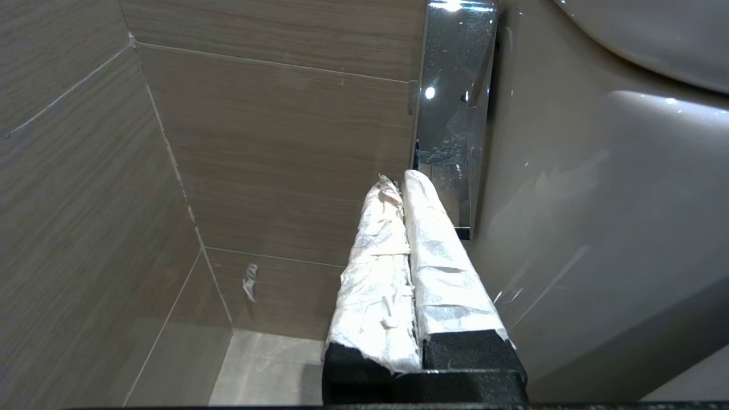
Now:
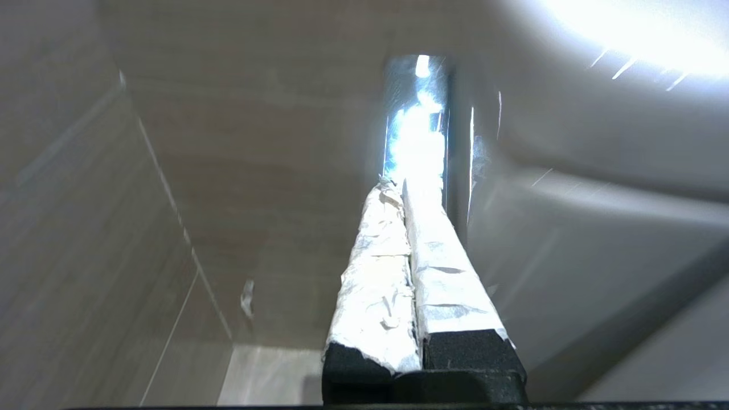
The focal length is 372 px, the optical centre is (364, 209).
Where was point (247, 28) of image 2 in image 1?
out of view
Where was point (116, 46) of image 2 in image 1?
out of view
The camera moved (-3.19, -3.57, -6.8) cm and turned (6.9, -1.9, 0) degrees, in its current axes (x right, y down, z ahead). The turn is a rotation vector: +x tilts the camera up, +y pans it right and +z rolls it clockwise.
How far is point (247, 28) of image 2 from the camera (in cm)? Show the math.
Same point in image 1: out of view, so can't triangulate
Estimated depth ≈ 31.1 cm
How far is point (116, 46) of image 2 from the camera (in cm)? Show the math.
Same point in image 1: out of view, so can't triangulate
Estimated depth ≈ 31.9 cm
